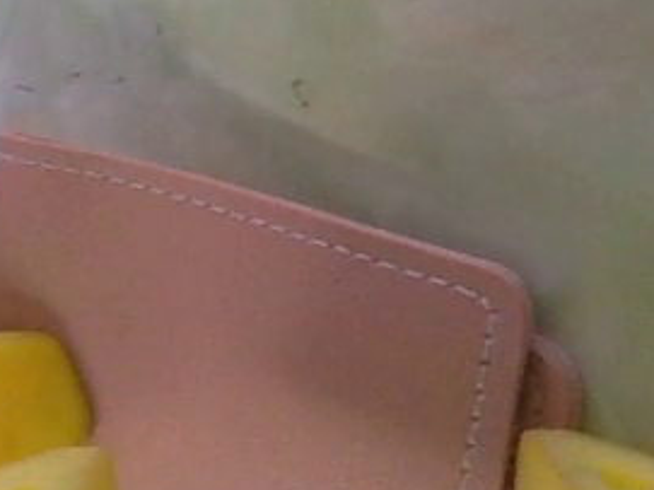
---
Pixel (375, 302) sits 100 mm from the camera.
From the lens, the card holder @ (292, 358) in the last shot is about 107 mm away.
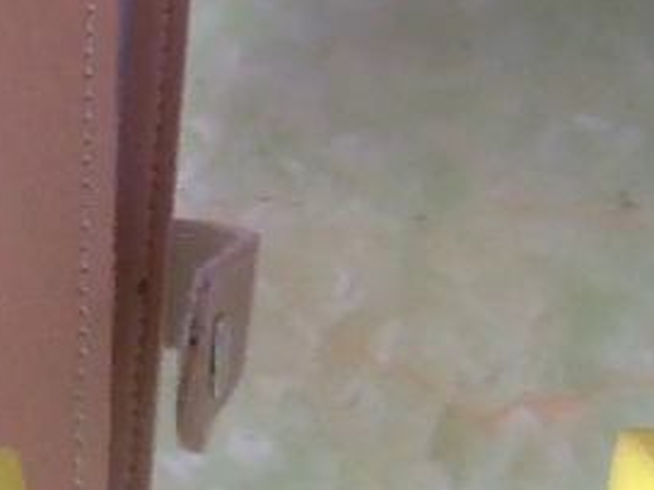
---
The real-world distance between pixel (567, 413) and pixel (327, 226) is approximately 81 mm.
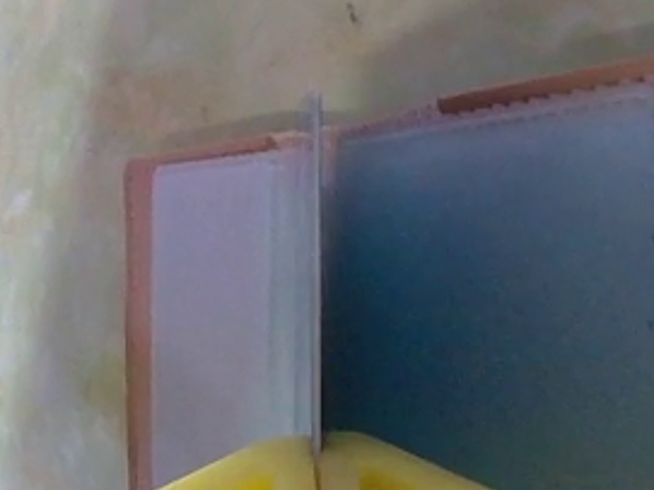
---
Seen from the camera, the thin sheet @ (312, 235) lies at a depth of 141 mm.
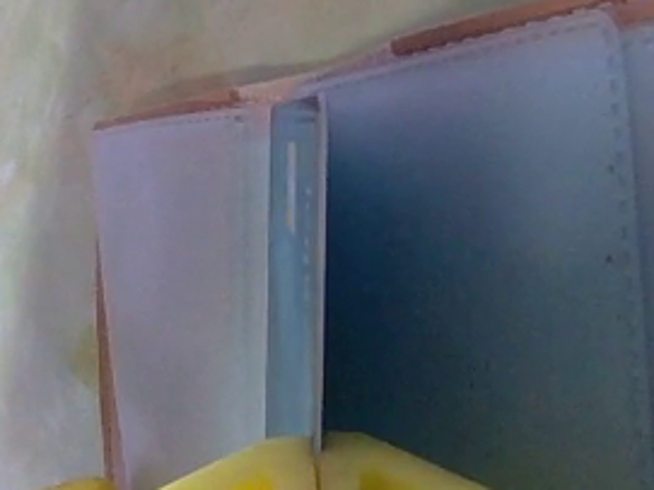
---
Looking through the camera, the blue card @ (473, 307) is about 102 mm away.
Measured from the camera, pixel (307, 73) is 138 mm away.
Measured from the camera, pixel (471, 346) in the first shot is 95 mm away.
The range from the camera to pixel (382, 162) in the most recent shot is 115 mm.
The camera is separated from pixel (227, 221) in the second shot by 283 mm.
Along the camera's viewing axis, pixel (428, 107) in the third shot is 125 mm out.
